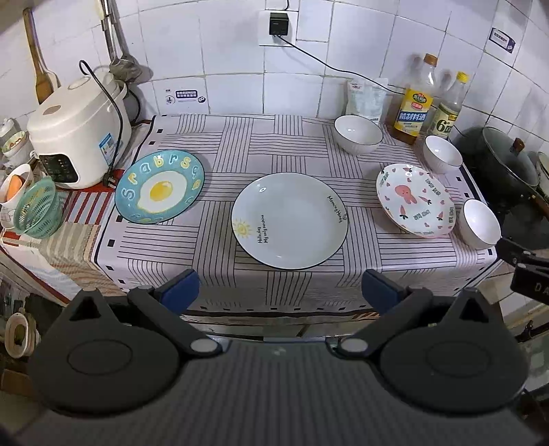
Query: Work out which of point (x=401, y=168) and point (x=280, y=95) is closer to the camera.
(A) point (x=401, y=168)
(B) point (x=280, y=95)
Result: (A) point (x=401, y=168)
Query: Straight-line distance, point (x=443, y=285) to point (x=444, y=366)?
(A) 0.599 metres
(B) 2.580 metres
(C) 0.288 metres
(D) 1.243 metres
Result: (A) 0.599 metres
Query: Not the pixel distance, the real one: how far is point (x=351, y=50) from point (x=445, y=72)?
(A) 0.523 metres
(B) 0.284 metres
(C) 0.154 metres
(D) 0.964 metres
Result: (B) 0.284 metres
Query: Hey, which is nearer the camera, point (x=351, y=50) or point (x=444, y=366)?
(A) point (x=444, y=366)
(B) point (x=351, y=50)
Result: (A) point (x=444, y=366)
Query: Tell me which of point (x=443, y=285) and point (x=420, y=255) sits nearer to the lens.
(A) point (x=420, y=255)
(B) point (x=443, y=285)
Result: (A) point (x=420, y=255)
Query: Depth estimate for point (x=445, y=72), please.
(A) 0.500 metres
(B) 2.293 metres
(C) 1.070 metres
Result: (A) 0.500 metres
Query: For the log: distance between point (x=420, y=255) and point (x=401, y=168)?
(A) 0.352 metres
(B) 0.208 metres
Result: (B) 0.208 metres
